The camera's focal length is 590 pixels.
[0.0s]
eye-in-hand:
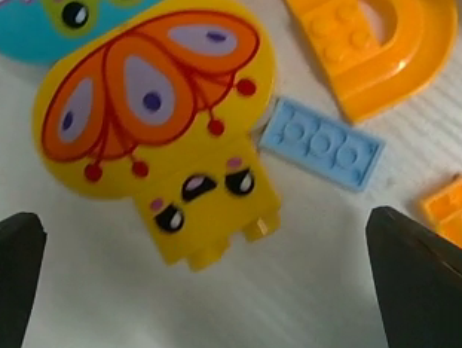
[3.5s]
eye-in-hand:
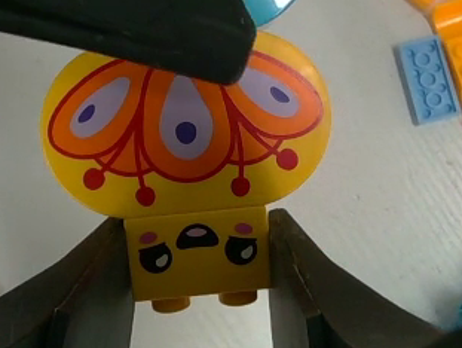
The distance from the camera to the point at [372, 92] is 0.226 metres.
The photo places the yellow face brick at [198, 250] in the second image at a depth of 0.130 metres.
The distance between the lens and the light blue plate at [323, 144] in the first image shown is 0.164 metres.
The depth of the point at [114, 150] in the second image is 0.125 metres.
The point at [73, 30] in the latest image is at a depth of 0.094 metres.
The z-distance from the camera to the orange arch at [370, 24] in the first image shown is 0.160 metres.
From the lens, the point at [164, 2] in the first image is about 0.137 metres away.
